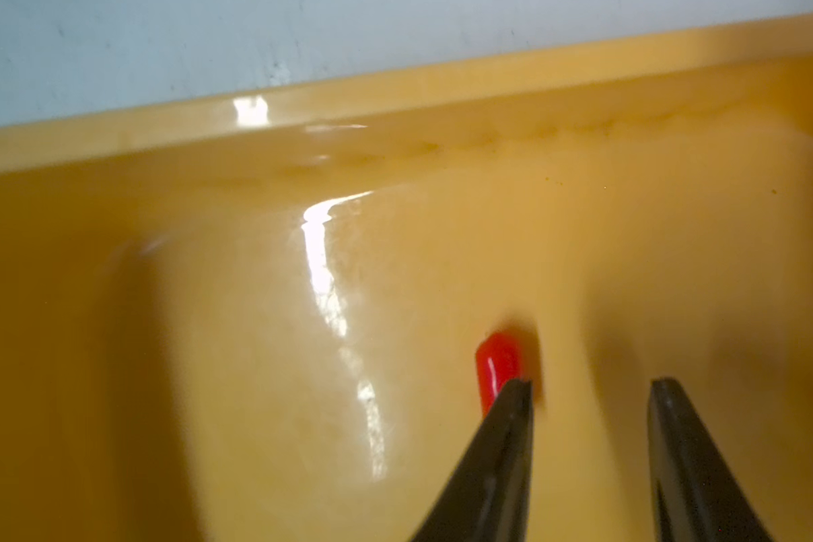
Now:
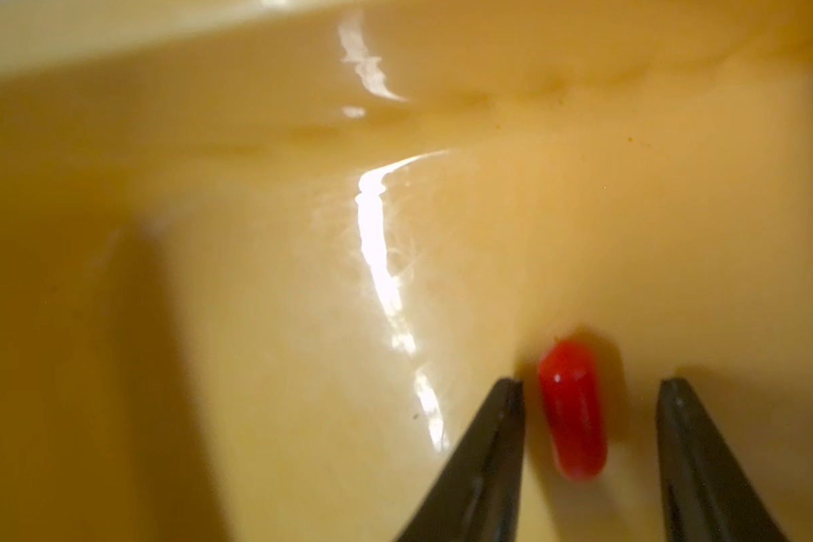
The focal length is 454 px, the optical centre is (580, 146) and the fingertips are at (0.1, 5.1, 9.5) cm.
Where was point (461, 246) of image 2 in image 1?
[412, 260]
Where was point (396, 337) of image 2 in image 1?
[356, 334]
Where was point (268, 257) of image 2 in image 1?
[250, 269]
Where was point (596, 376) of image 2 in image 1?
[516, 361]
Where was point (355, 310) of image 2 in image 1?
[322, 313]
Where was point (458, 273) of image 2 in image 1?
[409, 282]
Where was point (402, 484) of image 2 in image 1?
[355, 459]
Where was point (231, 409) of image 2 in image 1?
[208, 397]
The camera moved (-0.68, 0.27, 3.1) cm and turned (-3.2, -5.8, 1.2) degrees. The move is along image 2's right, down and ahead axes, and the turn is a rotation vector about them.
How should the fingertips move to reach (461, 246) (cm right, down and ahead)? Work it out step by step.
Match in image 1: (412, 260)
Lens distortion: small, but non-square pixels can throw off triangulation
Depth by eye ≈ 9.5 cm
Right of the camera ≈ -2.5 cm
Down from the camera ≈ 1.9 cm
From the fingertips = (right, down, depth) - fingertips = (-2.5, 1.9, 9.5) - (0.1, 5.1, 9.5) = (-2.6, -3.2, 0.0) cm
Would the fingertips close on that exact spot? no
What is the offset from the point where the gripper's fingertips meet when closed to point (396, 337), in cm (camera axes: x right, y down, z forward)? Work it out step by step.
Match in image 1: (356, 334)
Lens distortion: small, but non-square pixels can throw off triangulation
Depth by eye ≈ 9.7 cm
Right of the camera ≈ -3.9 cm
Down from the camera ≈ 3.8 cm
From the fingertips = (right, down, depth) - fingertips = (-3.9, 3.8, 9.7) - (0.1, 5.1, 9.5) = (-4.0, -1.3, 0.2) cm
Would the fingertips close on that exact spot? maybe
